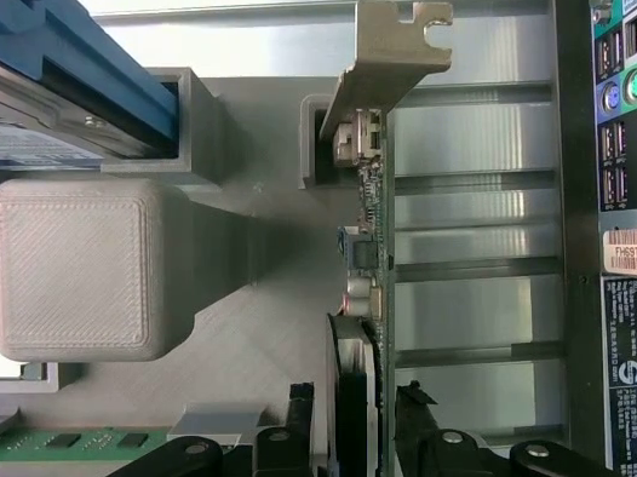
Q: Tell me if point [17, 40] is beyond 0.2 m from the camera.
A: No.
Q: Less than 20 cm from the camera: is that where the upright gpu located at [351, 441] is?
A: Yes.
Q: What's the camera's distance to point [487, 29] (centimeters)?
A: It's 21.5 cm away.
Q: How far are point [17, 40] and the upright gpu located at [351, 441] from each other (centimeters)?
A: Approximately 12.4 cm.
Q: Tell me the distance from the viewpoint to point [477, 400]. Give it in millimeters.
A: Depth: 216 mm.
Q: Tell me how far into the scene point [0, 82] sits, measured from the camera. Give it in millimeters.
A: I'd say 97 mm.
